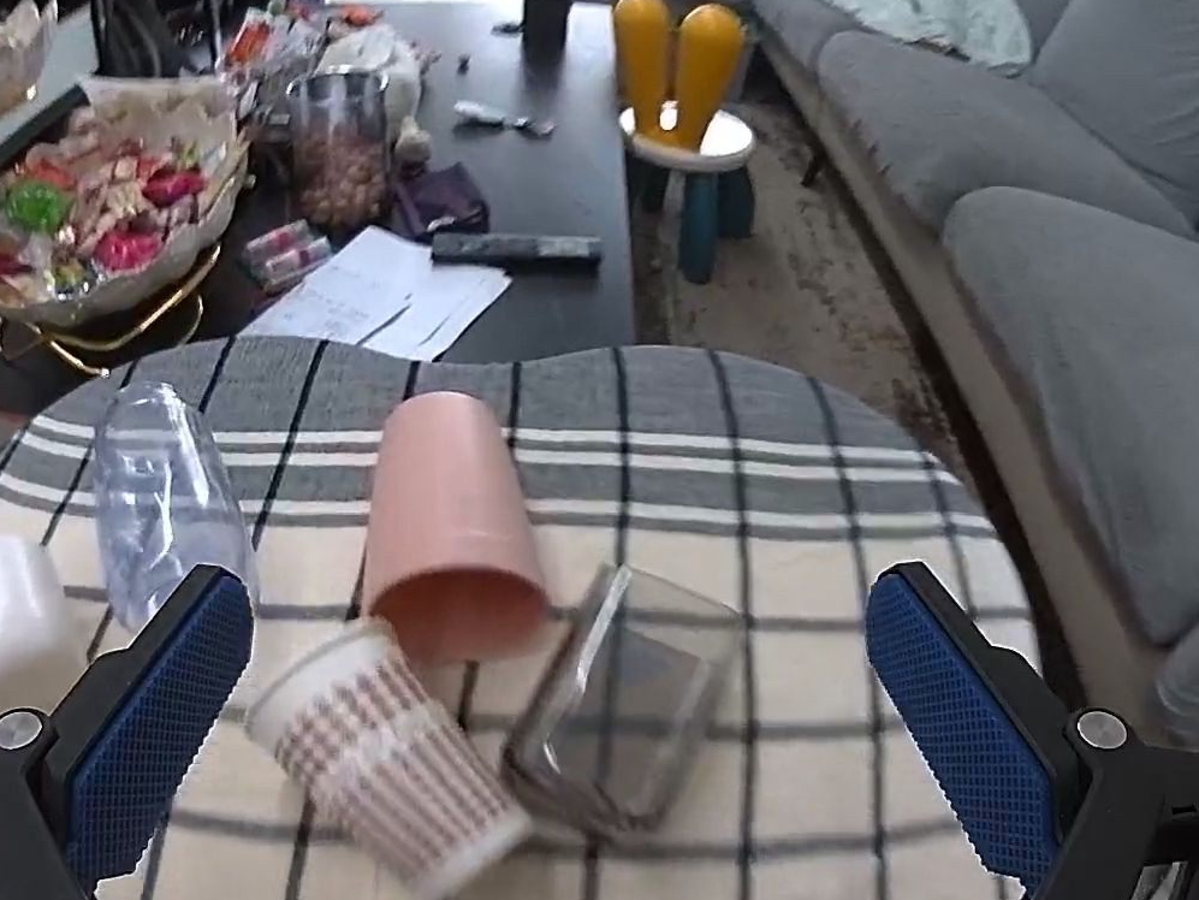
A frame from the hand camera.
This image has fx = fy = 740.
On a slide of this picture viewed from its reverse side, which way from the white cup at (1, 616) is the pink cup at (452, 526), right or left? left
A lid slides in horizontally and hides the patterned paper cup at (392, 748) only after hiding the white cup at (1, 616). From which side of the image does it enter: right or left? left
To set a sponge in the opposite half of the image from the patterned paper cup at (392, 748), should the robot put it in the left or right half? right
